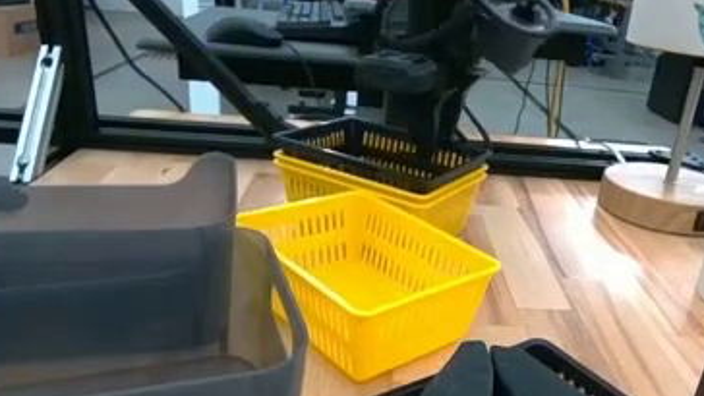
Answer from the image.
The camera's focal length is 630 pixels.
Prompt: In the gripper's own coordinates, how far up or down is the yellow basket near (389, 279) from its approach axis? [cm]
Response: 13.0 centimeters down.

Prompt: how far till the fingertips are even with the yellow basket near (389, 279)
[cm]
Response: Around 34.7 centimeters.

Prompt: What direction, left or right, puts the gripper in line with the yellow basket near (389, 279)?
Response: Left.

